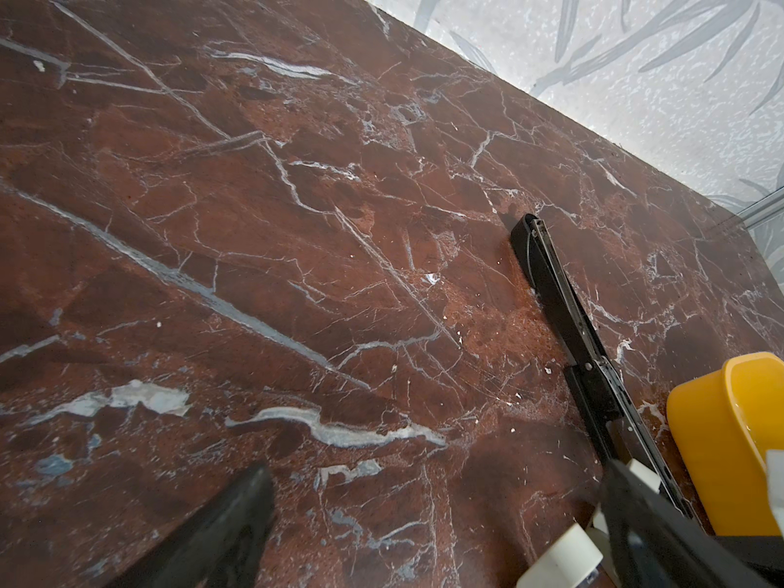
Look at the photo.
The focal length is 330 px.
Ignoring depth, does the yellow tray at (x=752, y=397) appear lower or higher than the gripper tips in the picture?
higher
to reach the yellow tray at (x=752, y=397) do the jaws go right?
yes
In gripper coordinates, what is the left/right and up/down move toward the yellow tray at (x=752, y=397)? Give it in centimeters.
34.5 cm right, 16.6 cm down
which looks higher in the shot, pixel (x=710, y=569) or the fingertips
the fingertips
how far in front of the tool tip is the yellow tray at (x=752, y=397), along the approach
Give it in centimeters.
20.5 cm
